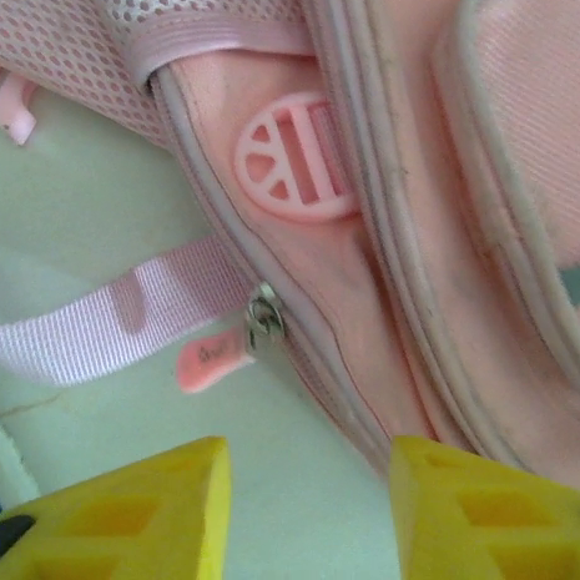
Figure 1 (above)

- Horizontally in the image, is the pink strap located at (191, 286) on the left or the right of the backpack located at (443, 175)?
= left
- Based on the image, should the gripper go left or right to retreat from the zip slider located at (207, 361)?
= right
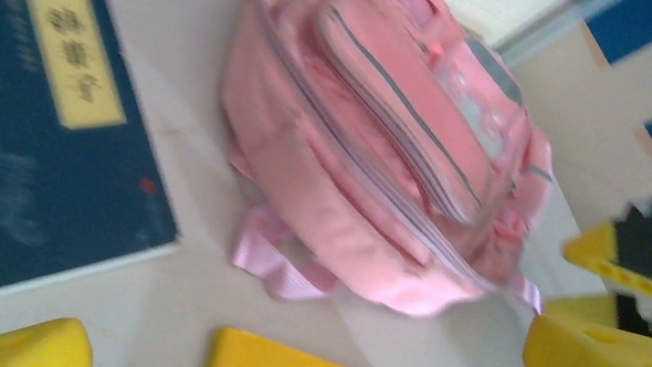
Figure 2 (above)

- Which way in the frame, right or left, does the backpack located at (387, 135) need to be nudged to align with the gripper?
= left
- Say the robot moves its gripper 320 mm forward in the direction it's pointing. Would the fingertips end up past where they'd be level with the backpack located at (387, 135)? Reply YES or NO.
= YES
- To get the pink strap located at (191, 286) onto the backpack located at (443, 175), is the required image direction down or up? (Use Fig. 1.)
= up
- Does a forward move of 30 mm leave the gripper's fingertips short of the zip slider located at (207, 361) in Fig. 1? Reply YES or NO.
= YES
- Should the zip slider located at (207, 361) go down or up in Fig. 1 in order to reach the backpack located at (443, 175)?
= up
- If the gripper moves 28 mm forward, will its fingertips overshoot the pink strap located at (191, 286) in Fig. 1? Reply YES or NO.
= NO
